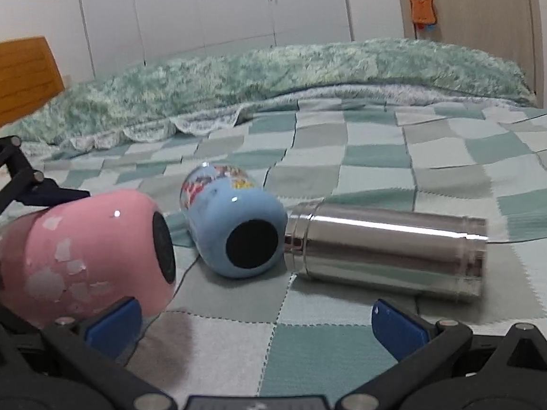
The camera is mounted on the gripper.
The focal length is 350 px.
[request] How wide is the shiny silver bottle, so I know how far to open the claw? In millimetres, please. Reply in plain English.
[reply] A grasp on the shiny silver bottle requires a jaw opening of about 61 mm.
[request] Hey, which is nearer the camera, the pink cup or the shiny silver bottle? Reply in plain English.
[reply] In this photo, of the pink cup and the shiny silver bottle, the one closer to the camera is the pink cup.
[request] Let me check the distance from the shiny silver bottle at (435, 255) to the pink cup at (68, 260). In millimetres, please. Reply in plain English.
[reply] Taking depth into account, the shiny silver bottle at (435, 255) and the pink cup at (68, 260) are 230 mm apart.
